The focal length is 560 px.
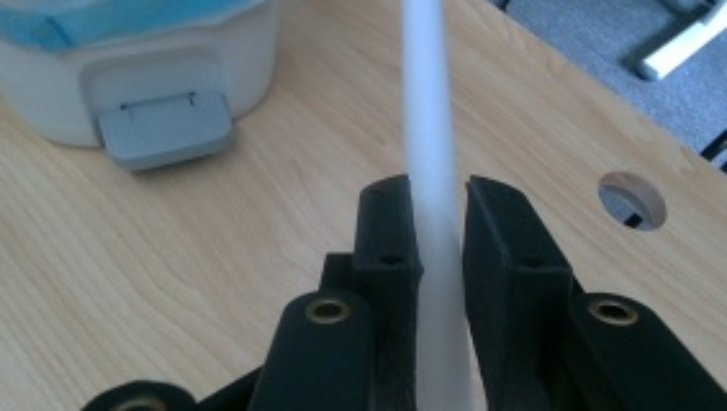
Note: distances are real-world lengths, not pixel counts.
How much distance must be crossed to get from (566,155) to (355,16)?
0.195 metres

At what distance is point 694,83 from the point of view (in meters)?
1.451

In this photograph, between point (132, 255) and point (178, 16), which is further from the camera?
point (132, 255)

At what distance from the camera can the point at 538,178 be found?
37.3 centimetres

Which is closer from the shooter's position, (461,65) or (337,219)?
(337,219)

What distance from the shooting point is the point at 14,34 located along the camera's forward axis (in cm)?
24.7

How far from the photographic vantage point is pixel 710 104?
141.4 cm

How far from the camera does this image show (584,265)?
338mm

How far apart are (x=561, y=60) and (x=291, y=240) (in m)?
0.280

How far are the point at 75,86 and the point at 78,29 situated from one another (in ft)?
0.144

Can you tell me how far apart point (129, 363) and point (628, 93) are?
1412mm

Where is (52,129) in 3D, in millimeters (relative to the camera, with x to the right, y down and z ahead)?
(-173, -42, 315)

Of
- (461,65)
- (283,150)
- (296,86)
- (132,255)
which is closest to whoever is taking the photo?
(132,255)

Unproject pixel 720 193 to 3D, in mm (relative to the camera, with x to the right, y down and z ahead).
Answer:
(258, -8, 392)

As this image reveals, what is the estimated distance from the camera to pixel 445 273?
10.5cm

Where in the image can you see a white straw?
(427, 47)

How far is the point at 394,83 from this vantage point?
405 millimetres

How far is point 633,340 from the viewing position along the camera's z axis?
0.065 metres
